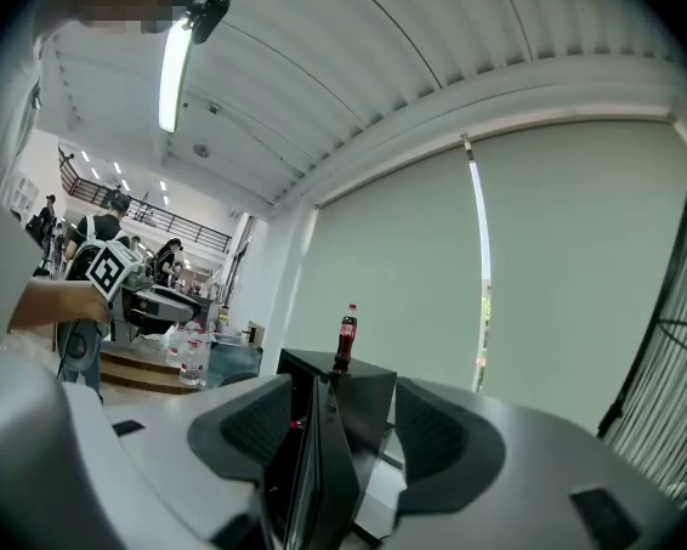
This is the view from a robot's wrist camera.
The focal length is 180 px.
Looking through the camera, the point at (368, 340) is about 1.15 meters away.
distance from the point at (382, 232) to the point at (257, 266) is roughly 2.16 meters
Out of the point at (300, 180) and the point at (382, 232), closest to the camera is the point at (382, 232).
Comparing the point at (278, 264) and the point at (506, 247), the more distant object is the point at (278, 264).
